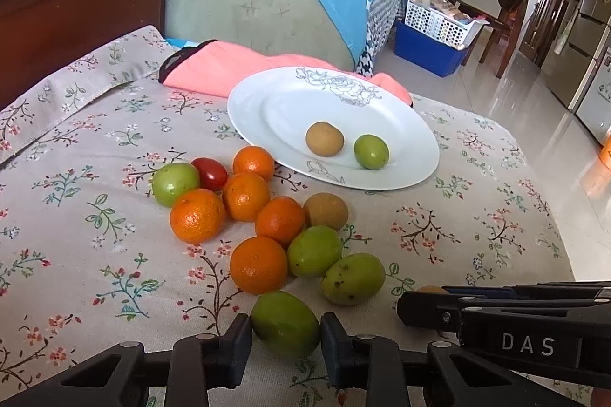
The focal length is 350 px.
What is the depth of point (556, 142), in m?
1.55
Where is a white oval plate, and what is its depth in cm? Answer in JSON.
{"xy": [409, 135], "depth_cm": 32.7}
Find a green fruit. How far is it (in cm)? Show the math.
Pixel: (284, 323)
Edges: (259, 297), (312, 351)
Size in pixels = √((312 − 259)² + (351 − 297)²) = 76 px
Physical size ≈ 3.3 cm
Depth = focal length × physical size / size in pixels = 350 × 3.3 / 76 = 15.2 cm
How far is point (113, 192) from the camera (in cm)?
22.6
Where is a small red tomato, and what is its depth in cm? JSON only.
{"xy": [210, 173], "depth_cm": 23.3}
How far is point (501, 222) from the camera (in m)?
0.28
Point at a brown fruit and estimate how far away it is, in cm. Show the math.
Pixel: (325, 210)
Edges: (304, 207), (349, 214)
Size in pixels = √((349 − 304)² + (214 − 207)²) = 46 px
Physical size ≈ 3.0 cm
Depth = focal length × physical size / size in pixels = 350 × 3.0 / 46 = 22.8 cm
